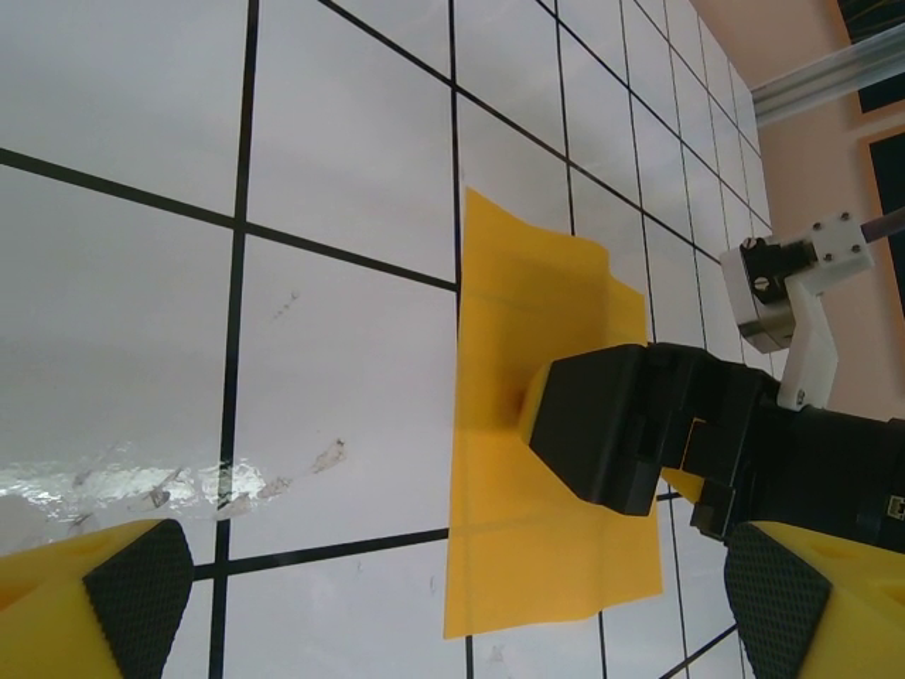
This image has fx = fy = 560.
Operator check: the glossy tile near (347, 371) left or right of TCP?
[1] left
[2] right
[1] left
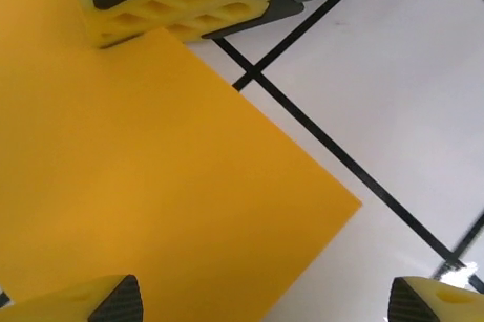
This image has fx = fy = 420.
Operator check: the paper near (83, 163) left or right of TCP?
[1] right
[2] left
[2] left
